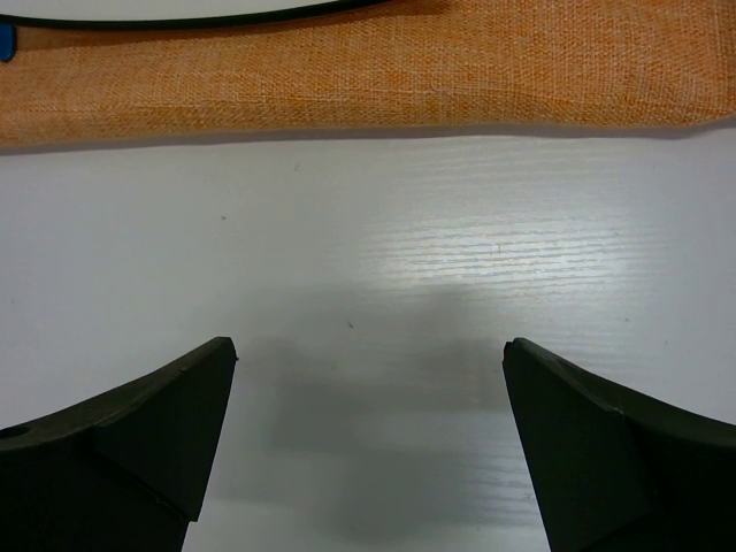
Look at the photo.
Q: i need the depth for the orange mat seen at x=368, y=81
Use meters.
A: Maybe 0.18 meters.
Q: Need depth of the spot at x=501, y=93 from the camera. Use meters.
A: 0.17 meters, roughly.
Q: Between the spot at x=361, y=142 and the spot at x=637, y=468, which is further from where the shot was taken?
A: The spot at x=361, y=142 is the farther one.
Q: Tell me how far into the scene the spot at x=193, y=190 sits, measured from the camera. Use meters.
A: That's 0.21 meters.
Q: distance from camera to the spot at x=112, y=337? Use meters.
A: The depth is 0.21 meters.
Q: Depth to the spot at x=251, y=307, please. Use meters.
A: That's 0.21 meters.
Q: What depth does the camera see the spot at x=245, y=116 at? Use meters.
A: Roughly 0.19 meters from the viewpoint.
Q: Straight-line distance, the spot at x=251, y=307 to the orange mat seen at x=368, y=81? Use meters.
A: Around 0.11 meters, point to point.
